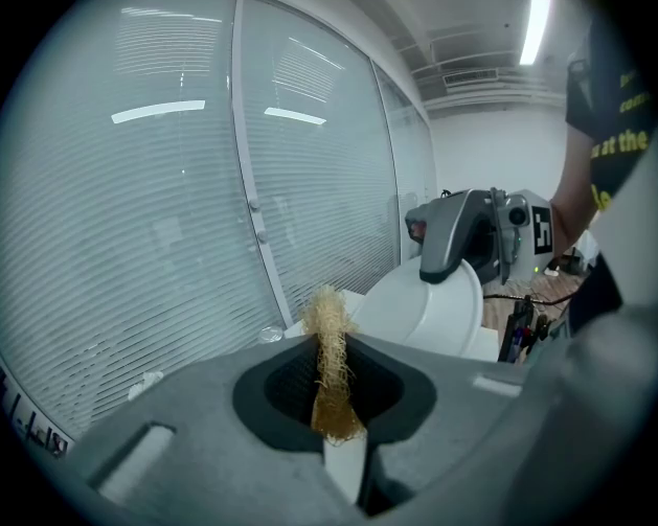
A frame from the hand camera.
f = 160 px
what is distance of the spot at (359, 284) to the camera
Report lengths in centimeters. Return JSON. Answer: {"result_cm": 91.0}
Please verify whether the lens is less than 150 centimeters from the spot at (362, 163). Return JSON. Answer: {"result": true}
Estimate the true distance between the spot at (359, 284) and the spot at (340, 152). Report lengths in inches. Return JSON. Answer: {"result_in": 28.1}
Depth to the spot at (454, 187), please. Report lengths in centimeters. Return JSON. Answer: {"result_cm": 213.1}
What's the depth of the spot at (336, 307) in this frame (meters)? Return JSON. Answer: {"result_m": 0.111}
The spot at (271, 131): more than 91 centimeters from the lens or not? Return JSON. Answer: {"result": false}
